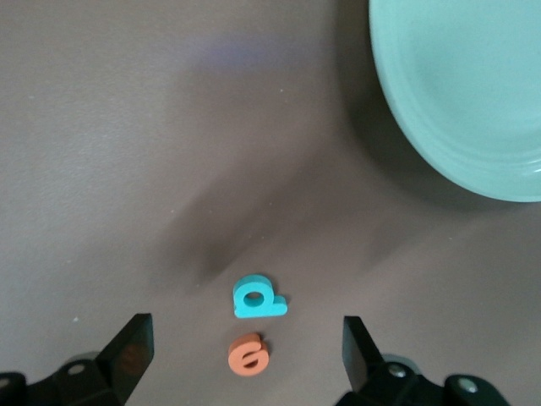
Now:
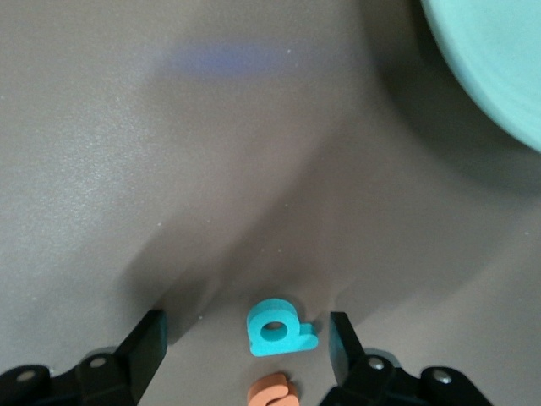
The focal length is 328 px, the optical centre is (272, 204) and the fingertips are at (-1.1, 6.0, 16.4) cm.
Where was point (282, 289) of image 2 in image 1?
[262, 268]
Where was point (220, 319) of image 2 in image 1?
[212, 287]
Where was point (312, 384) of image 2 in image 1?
[280, 344]
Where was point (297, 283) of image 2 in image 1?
[274, 264]
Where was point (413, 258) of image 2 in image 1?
[364, 251]
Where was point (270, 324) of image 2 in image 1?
[251, 294]
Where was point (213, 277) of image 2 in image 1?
[210, 255]
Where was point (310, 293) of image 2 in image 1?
[283, 272]
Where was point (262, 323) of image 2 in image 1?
[245, 292]
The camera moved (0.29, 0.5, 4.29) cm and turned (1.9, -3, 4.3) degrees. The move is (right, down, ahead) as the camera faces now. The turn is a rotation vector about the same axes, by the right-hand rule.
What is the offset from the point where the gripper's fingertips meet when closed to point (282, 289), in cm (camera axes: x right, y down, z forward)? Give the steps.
In image 1: (262, 268)
Lens distortion: small
With the camera's turn undone = (262, 268) rotated by (-1.9, 3, -4.3) degrees = (284, 279)
Shift in y = 279 - 289 = -10 px
Pixels from centre = 279 - 204 = 75 px
Depth = (focal length · move down - pixels from centre · move ahead) / shift = (328 · 0.5 - 75 · 4.29) / (-10) = (164 - 321.75) / (-10) = -157.75 / (-10) = 15.8 cm
Right of the camera = (x - centre x) · depth / focal length = (282 - 272) · 15.8 / 328 = 0.5 cm
Down from the camera = (y - centre y) · depth / focal length = (289 - 204) · 15.8 / 328 = 4.1 cm
From the fingertips = (right, down, depth) - fingertips = (0.5, 4.1, 15.8) - (-1.1, 6.0, 16.4) = (1.6, -1.9, -0.6) cm
If I closed now, would that point be between the fingertips? no
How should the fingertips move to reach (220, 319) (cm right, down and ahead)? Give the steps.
In image 1: (212, 287)
Lens distortion: small
With the camera's turn undone = (212, 287) rotated by (-1.9, 3, -4.3) degrees = (236, 302)
Shift in y = 302 - 319 = -17 px
Pixels from centre = 302 - 204 = 98 px
Depth = (focal length · move down - pixels from centre · move ahead) / shift = (328 · 0.5 - 98 · 4.29) / (-17) = (164 - 420.42) / (-17) = -256.42 / (-17) = 15.1 cm
Right of the camera = (x - centre x) · depth / focal length = (220 - 272) · 15.1 / 328 = -2.4 cm
Down from the camera = (y - centre y) · depth / focal length = (319 - 204) · 15.1 / 328 = 5.3 cm
From the fingertips = (right, down, depth) - fingertips = (-2.4, 5.3, 15.1) - (-1.1, 6.0, 16.4) = (-1.3, -0.7, -1.3) cm
If I closed now, would that point be between the fingertips? yes
